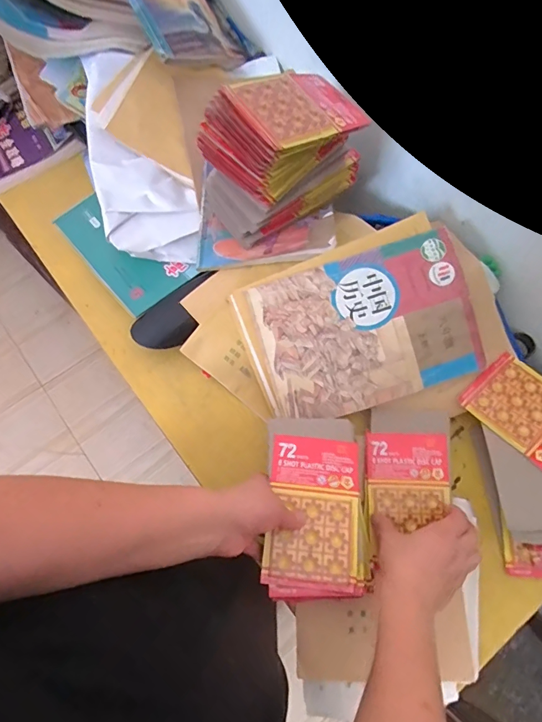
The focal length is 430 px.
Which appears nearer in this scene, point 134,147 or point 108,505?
point 108,505

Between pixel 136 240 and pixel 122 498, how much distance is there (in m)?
0.393

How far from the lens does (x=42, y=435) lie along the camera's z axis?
128.2 centimetres

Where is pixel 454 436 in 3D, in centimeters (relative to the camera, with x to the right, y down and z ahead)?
(23.3, 9.5, 54.3)

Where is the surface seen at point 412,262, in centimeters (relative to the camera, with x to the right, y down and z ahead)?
(17.2, -12.0, 52.1)

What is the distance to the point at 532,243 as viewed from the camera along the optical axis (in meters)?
0.517

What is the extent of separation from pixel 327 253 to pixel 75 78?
0.453 meters

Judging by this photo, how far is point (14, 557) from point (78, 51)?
667mm

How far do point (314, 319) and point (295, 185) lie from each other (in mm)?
159

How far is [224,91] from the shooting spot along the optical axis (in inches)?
16.99

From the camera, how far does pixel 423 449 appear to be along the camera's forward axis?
0.524 metres

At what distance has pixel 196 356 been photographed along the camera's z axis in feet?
1.839

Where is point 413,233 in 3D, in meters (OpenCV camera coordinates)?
(0.176, -0.158, 0.528)

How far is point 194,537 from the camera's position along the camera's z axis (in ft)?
1.121

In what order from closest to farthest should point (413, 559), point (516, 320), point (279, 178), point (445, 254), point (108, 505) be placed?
point (108, 505) → point (413, 559) → point (279, 178) → point (445, 254) → point (516, 320)

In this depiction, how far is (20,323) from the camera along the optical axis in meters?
1.433

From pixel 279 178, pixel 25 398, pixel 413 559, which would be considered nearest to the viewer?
pixel 413 559

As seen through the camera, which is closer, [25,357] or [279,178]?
[279,178]

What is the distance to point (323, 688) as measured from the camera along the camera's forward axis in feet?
1.533

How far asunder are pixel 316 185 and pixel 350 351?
0.711 ft

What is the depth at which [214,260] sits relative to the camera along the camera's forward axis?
0.570m

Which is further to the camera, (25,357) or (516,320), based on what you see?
(25,357)

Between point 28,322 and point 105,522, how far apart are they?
1359 millimetres
